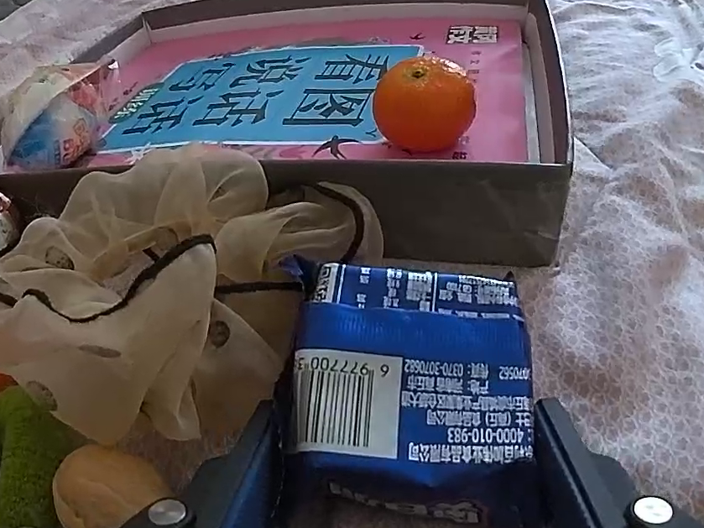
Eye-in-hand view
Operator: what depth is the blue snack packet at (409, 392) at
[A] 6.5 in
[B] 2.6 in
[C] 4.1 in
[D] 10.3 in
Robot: [C]
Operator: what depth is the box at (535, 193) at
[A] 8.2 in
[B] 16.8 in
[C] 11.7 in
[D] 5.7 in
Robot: [D]
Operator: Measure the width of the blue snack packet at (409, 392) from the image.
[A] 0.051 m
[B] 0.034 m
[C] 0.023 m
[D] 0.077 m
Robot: [A]
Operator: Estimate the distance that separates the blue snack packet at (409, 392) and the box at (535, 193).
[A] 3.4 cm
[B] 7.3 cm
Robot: [B]
